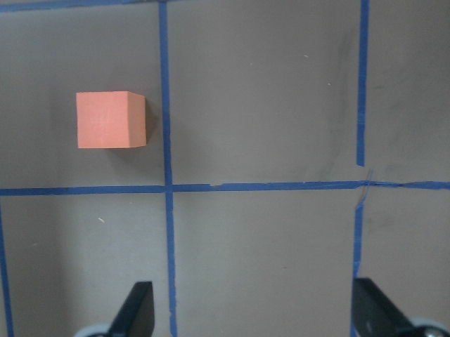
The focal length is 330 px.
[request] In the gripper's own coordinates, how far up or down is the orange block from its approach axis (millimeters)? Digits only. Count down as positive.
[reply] -97
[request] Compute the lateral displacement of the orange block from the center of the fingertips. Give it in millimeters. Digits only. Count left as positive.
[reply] 139
